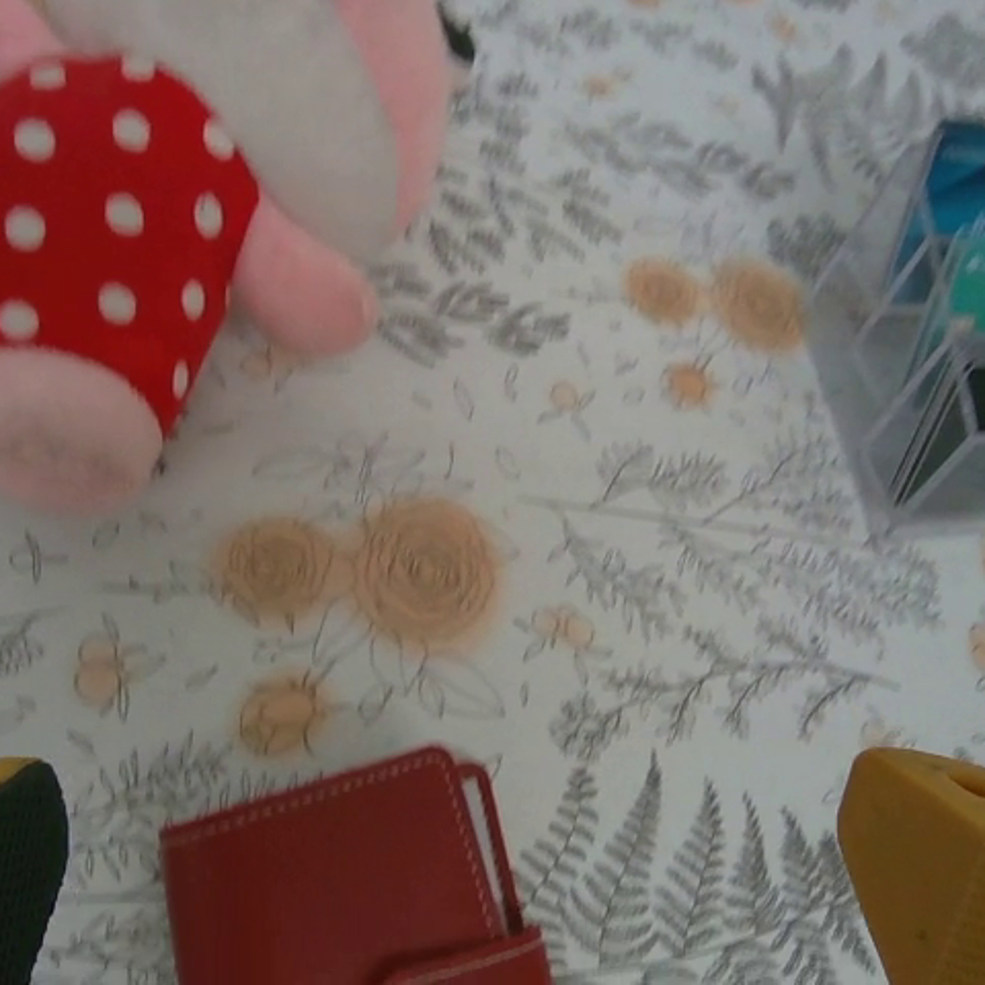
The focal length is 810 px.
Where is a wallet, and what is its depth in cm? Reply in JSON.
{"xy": [362, 877], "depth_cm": 17.8}
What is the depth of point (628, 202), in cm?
30.8
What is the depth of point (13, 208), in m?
0.167
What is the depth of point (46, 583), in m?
0.202
